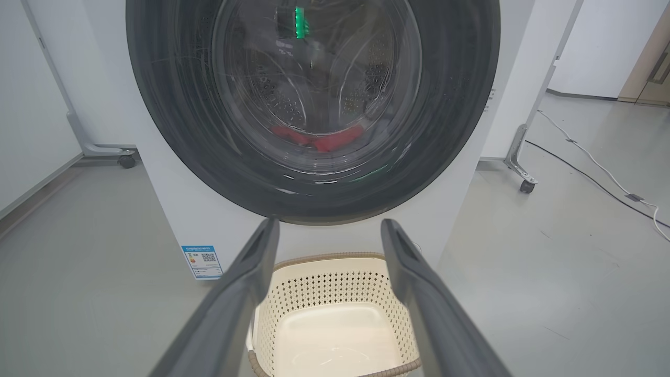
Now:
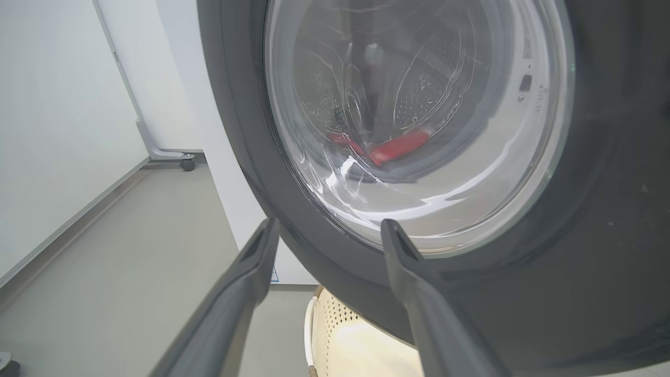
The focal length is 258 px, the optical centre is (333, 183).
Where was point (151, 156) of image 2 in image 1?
[84, 152]
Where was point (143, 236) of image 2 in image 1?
[75, 238]
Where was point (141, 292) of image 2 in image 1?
[73, 297]
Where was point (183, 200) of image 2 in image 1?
[122, 199]
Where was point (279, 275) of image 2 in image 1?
[225, 270]
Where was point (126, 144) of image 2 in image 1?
[54, 139]
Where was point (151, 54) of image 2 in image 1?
[82, 41]
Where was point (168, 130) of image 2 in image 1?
[104, 124]
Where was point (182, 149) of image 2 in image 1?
[119, 145]
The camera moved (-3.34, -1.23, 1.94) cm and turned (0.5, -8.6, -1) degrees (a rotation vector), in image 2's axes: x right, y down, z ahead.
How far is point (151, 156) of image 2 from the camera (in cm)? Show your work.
Same point in image 1: (84, 152)
Lens distortion: too large to triangulate
Estimated depth ≈ 103.0 cm
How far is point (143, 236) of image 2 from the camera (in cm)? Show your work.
Same point in image 1: (75, 238)
Lens distortion: too large to triangulate
Estimated depth ≈ 73.5 cm
